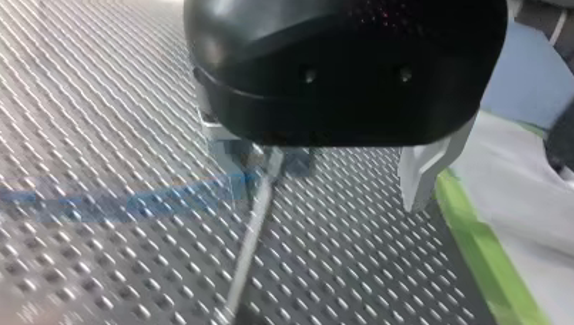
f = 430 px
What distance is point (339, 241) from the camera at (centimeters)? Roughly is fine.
34 centimeters

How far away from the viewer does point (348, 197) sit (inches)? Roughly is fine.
16 inches

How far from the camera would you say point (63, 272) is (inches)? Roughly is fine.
10 inches

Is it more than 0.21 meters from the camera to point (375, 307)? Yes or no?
yes

